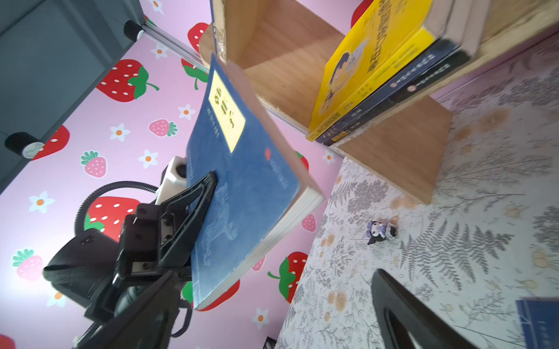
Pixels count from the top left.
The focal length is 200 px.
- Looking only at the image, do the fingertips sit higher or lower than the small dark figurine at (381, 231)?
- Lower
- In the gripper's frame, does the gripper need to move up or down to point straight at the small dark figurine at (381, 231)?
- Down
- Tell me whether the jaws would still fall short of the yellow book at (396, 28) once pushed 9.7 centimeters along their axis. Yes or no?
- Yes
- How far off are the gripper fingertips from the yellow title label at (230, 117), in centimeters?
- 13.0 centimeters
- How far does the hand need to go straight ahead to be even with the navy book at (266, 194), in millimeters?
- 36 millimeters
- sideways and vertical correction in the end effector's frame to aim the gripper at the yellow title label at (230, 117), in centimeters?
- Left by 3.9 centimeters, then up by 4.9 centimeters
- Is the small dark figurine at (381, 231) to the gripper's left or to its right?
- Right
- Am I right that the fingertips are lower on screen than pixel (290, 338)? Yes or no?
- No
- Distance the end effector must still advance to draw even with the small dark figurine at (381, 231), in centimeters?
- 23.6 centimeters
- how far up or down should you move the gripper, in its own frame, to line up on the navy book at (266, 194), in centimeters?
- Up by 2.4 centimeters
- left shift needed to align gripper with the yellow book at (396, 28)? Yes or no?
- No
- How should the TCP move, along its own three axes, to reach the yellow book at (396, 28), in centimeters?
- Right by 10.4 centimeters, then up by 11.4 centimeters, then forward by 13.6 centimeters
